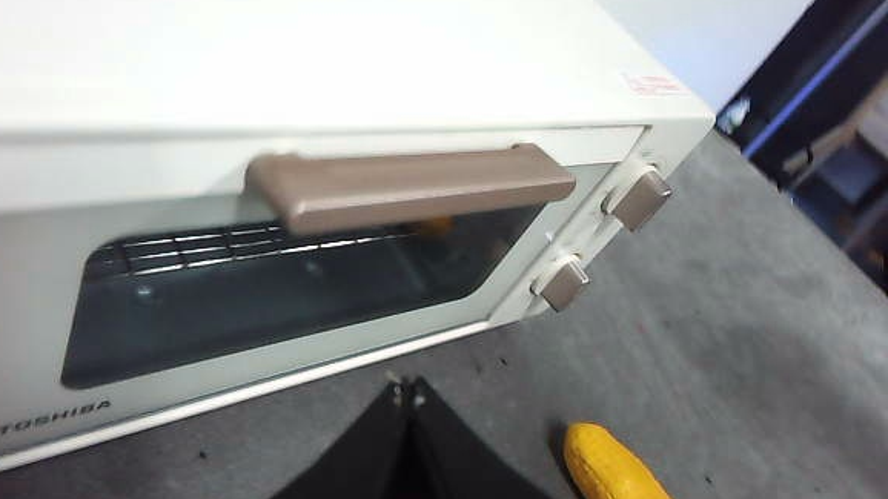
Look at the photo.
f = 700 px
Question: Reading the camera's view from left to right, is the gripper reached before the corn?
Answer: yes

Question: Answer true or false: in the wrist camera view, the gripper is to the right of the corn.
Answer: false

